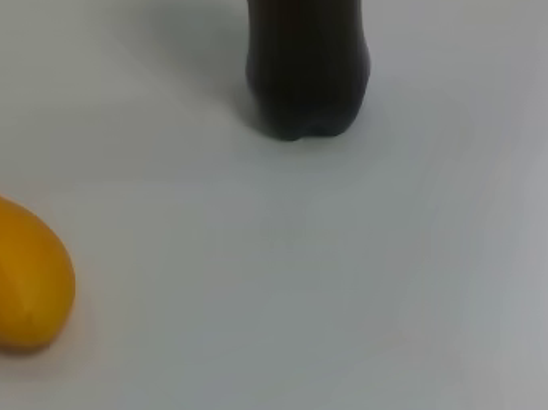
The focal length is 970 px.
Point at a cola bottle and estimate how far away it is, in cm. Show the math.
Location: (308, 66)
Edges: (250, 31), (362, 31)
Size in pixels = 362 − 250 = 112 px
Real size ≈ 5.3 cm
Distance = focal length × real size / size in pixels = 970 × 5.3 / 112 = 45.9 cm
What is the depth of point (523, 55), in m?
0.55
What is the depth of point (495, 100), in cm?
52.8
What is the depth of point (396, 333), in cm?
43.7
